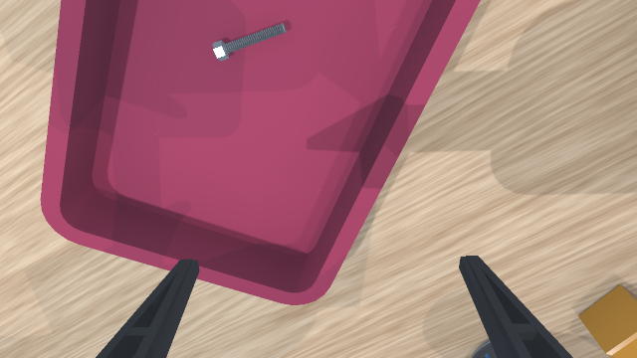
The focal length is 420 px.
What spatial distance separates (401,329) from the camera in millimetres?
240

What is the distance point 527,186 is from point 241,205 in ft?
0.445

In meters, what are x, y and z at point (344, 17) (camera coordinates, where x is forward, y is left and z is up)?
(0.161, -0.010, 0.062)

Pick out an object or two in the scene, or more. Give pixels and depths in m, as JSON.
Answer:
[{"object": "tray", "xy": [236, 129], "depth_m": 0.182}, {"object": "bolt", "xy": [246, 41], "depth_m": 0.160}, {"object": "cube", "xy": [614, 323], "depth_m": 0.215}]

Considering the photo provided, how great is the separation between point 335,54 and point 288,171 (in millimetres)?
56

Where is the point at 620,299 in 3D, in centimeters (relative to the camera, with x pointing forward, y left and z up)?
(21.9, -15.7, -6.3)

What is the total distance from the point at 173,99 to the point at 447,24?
111 millimetres

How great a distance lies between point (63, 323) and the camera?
0.780 feet

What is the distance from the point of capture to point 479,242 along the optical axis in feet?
0.697

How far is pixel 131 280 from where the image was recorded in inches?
8.81

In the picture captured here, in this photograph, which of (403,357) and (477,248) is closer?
(477,248)

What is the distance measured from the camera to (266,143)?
18.5 cm

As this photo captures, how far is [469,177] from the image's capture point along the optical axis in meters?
0.196

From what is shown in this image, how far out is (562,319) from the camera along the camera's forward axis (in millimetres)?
237

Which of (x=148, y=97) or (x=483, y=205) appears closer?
(x=148, y=97)

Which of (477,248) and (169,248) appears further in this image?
(477,248)

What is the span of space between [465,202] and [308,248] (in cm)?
7.9

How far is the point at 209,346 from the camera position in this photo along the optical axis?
24.7 cm
